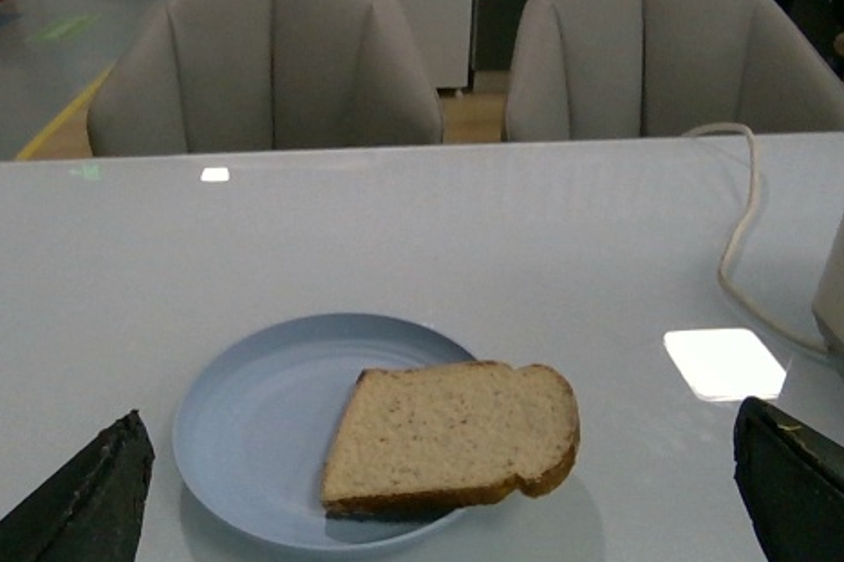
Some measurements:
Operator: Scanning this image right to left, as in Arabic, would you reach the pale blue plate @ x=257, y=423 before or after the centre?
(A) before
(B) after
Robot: B
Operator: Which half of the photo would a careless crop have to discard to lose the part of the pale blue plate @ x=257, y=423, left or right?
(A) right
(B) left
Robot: B
